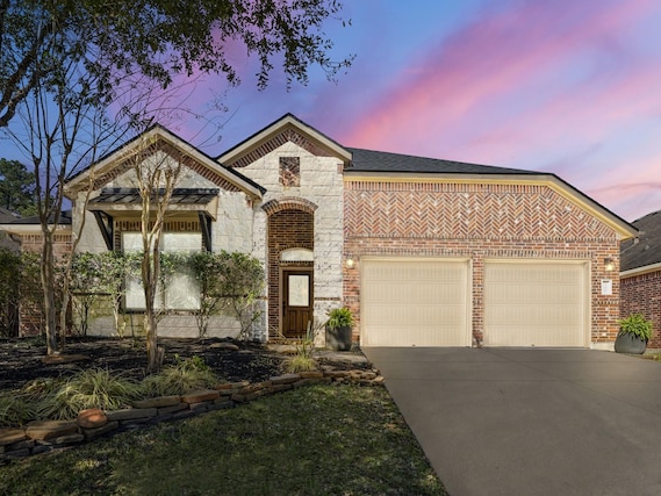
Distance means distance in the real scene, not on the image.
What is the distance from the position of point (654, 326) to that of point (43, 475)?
1801 cm

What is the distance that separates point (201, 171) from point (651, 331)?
13689 mm

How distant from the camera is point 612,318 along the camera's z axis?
11.7m

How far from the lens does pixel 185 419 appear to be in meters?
4.68

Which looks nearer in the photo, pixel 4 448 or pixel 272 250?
pixel 4 448

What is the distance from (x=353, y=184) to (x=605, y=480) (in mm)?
9473

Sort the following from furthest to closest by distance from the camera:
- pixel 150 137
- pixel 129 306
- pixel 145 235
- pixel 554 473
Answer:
pixel 129 306, pixel 150 137, pixel 145 235, pixel 554 473

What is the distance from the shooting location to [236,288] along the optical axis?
11071mm

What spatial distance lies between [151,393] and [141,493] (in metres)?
1.96

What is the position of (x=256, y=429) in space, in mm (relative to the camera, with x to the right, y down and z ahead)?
(-852, 2081, 4507)

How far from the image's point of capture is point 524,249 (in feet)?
38.4

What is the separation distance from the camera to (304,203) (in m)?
11.8

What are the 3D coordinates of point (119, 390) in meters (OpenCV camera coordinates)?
(-2.55, 1.72, 4.76)

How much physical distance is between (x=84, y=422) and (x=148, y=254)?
258 centimetres

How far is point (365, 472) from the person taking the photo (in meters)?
3.55

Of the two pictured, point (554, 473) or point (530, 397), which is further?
point (530, 397)

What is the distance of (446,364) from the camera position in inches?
352

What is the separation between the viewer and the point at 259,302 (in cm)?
1142

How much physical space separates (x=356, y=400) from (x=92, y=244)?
944 centimetres

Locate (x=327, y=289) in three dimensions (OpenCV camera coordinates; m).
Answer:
(-0.10, 1.25, 11.76)

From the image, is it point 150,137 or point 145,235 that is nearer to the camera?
point 145,235

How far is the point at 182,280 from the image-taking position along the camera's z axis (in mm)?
11180

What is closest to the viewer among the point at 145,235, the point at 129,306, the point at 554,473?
the point at 554,473
